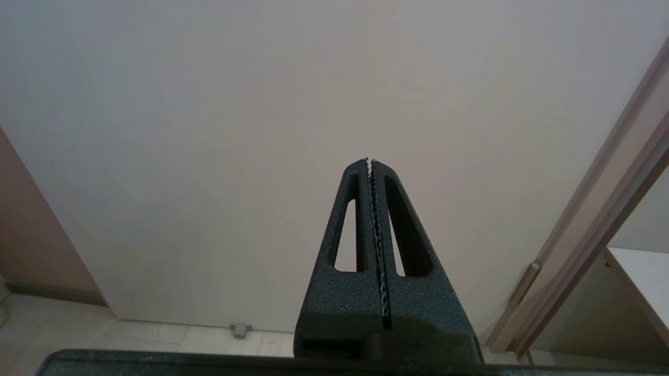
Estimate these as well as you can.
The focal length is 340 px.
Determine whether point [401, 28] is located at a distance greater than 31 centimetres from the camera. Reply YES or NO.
YES

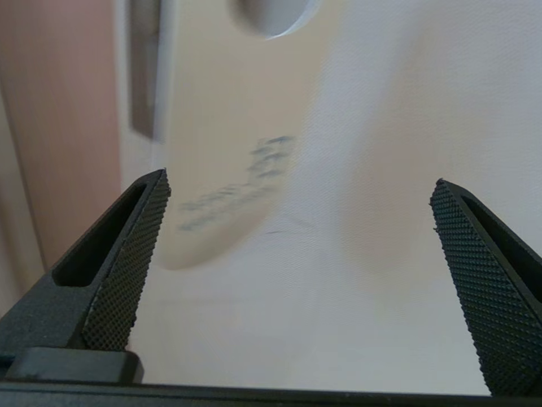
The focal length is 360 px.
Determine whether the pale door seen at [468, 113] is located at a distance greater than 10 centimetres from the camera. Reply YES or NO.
YES

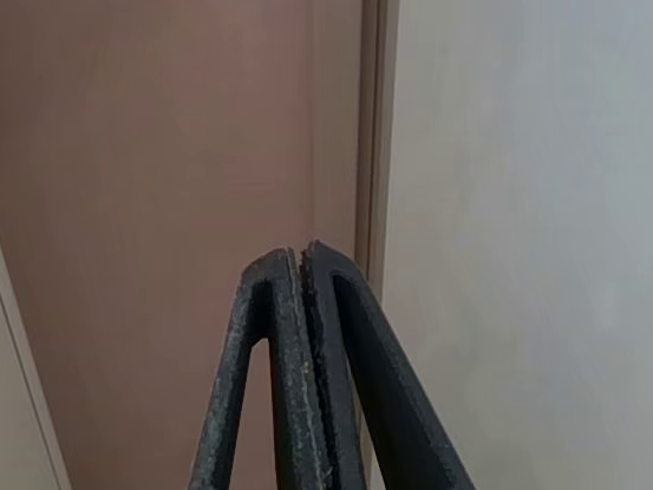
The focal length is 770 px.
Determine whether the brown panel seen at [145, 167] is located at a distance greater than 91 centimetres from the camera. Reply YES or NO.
NO

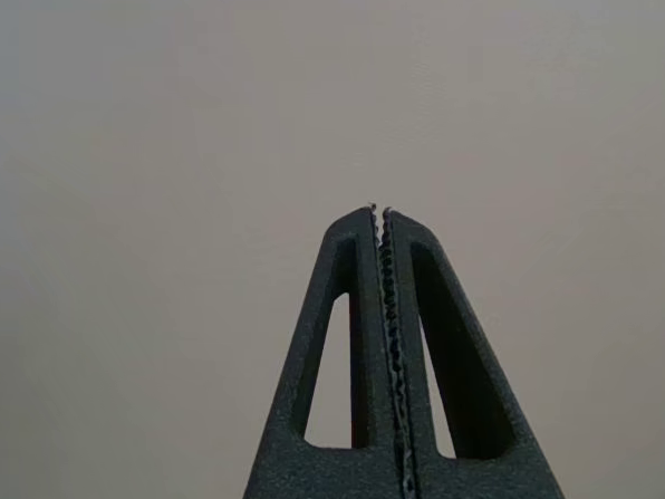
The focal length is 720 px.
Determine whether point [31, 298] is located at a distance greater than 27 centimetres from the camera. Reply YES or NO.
YES

